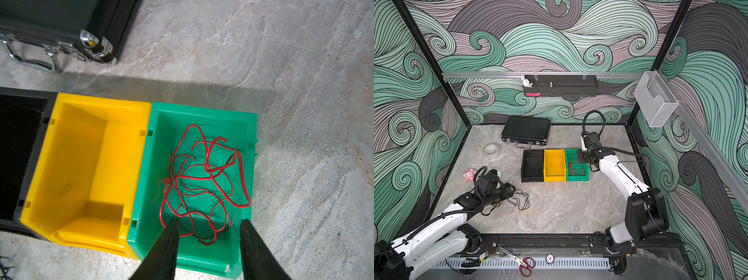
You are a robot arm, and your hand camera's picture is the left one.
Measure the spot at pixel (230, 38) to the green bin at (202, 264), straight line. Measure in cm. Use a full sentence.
A string stretched from the spot at pixel (230, 38) to the green bin at (202, 264) would measure 32.0 centimeters.
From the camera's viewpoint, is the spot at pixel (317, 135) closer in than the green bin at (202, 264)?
nope
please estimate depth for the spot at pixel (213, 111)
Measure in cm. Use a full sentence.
The distance between the lens and the spot at pixel (213, 111) is 17.2 centimeters.
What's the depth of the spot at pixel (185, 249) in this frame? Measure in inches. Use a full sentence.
The range from the camera to the spot at pixel (185, 249) is 7.7 inches.
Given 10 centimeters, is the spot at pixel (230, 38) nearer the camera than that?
nope
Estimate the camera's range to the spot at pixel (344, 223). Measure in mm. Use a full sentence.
Measured from the camera, the spot at pixel (344, 223) is 189 millimeters away.
